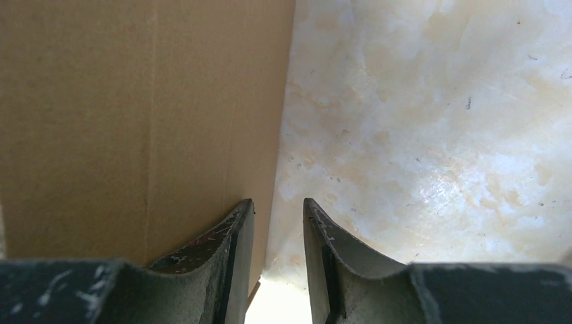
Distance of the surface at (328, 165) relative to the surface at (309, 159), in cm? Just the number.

1.3

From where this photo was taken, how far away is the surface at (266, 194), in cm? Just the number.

19.4

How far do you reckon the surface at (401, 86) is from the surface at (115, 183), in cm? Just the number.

15.0

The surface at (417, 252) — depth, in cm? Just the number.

18.5

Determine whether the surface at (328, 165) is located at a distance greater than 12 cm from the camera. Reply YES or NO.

YES.

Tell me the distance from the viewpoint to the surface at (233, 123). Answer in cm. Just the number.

13.3

